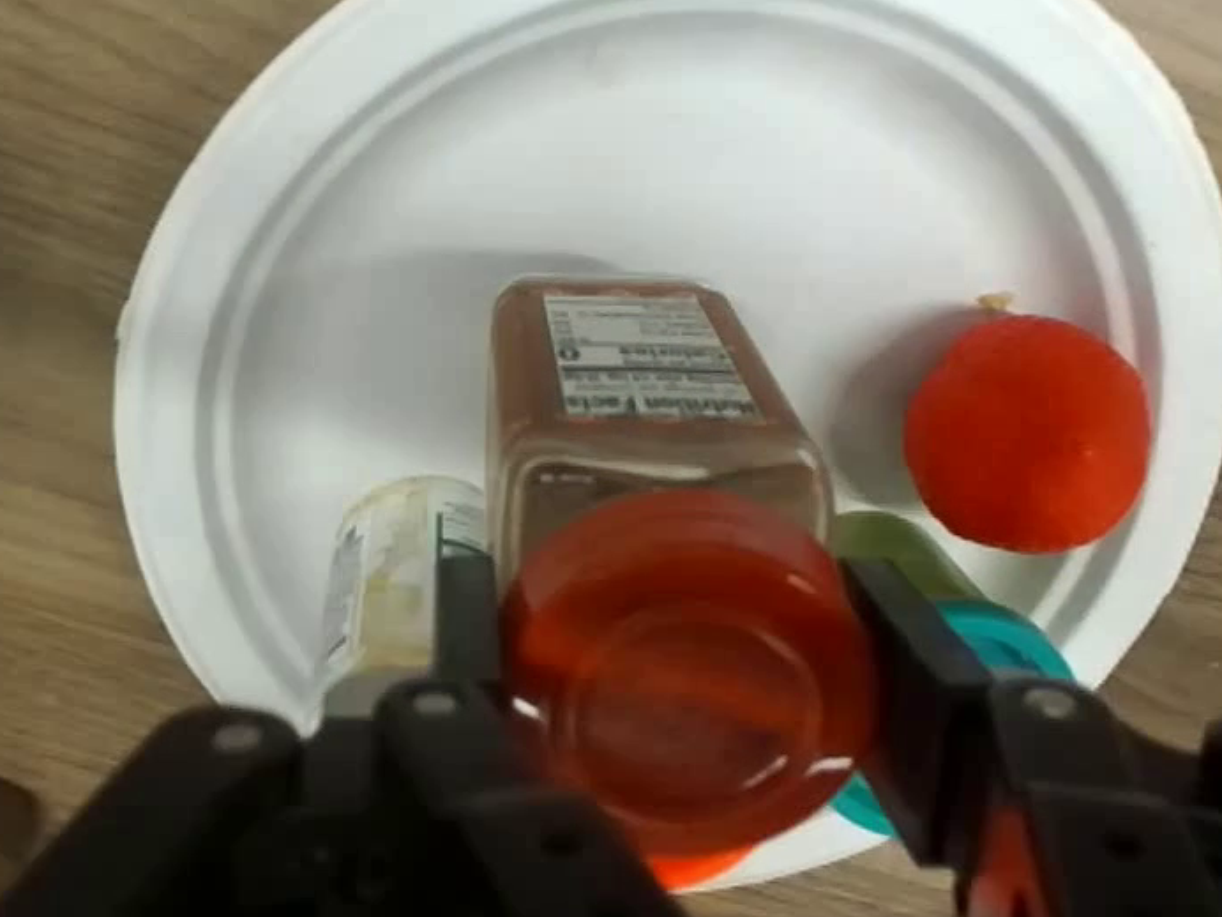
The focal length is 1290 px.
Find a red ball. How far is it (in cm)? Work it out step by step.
Location: (1028, 414)
Opposite edges: (1019, 550), (1035, 317)
Size in pixels = √((1035 − 1019)² + (550 − 317)²) = 234 px
Real size ≈ 4.4 cm
Distance = focal length × real size ÷ size in pixels = 1290 × 4.4 ÷ 234 = 24.3 cm
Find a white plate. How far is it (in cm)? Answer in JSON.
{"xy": [746, 83], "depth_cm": 24.2}
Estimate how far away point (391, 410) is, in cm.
27.2
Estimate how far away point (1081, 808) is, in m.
0.102
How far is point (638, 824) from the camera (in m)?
0.149
